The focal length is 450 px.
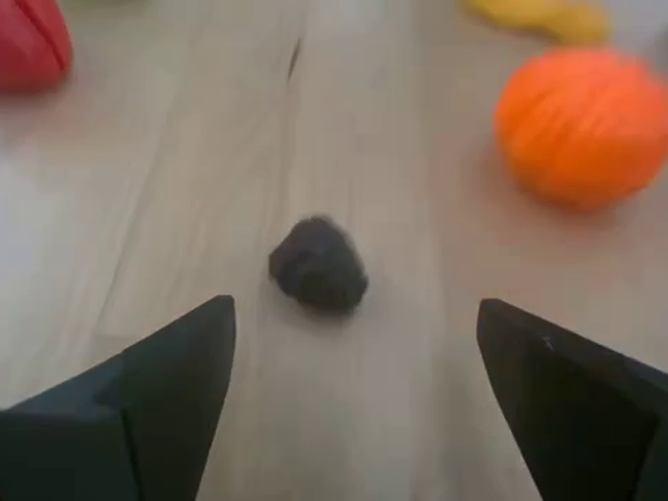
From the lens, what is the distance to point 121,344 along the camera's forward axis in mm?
117

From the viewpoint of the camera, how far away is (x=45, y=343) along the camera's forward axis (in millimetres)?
115

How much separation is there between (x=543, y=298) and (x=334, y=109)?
9.8cm

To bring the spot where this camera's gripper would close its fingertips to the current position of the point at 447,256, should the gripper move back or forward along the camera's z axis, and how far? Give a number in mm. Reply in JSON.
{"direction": "forward", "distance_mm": 31}

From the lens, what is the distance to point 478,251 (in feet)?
0.47

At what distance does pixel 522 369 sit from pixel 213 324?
0.06 m

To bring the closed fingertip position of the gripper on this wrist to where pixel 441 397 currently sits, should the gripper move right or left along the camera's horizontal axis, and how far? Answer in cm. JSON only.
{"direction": "right", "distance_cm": 2.1}

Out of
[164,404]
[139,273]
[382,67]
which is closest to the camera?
[164,404]

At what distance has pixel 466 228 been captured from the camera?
0.481 feet

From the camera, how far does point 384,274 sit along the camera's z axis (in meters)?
0.14

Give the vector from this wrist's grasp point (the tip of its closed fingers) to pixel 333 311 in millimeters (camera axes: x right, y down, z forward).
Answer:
(-7, -1, 17)

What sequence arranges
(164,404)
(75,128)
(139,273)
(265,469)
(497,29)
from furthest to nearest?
(497,29)
(75,128)
(139,273)
(265,469)
(164,404)

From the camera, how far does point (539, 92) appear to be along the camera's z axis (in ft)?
0.45

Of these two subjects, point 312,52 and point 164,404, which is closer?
point 164,404

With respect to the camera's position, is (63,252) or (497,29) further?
(497,29)

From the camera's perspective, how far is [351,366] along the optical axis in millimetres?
120

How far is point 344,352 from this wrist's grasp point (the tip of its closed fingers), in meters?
0.02

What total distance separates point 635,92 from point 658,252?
52 millimetres

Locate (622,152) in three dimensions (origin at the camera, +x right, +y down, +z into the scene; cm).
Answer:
(8.2, -2.8, 13.1)

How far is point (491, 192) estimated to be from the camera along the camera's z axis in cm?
15.5

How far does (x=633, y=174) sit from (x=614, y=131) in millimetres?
15

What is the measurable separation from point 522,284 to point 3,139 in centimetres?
17.7

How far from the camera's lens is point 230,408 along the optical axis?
0.367 feet

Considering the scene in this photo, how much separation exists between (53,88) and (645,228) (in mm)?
215

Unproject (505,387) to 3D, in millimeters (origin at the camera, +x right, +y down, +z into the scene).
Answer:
(36, 29, 96)

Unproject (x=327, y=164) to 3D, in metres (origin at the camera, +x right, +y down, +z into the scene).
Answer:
(-0.002, -0.029, 0.155)

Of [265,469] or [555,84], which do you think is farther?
[555,84]
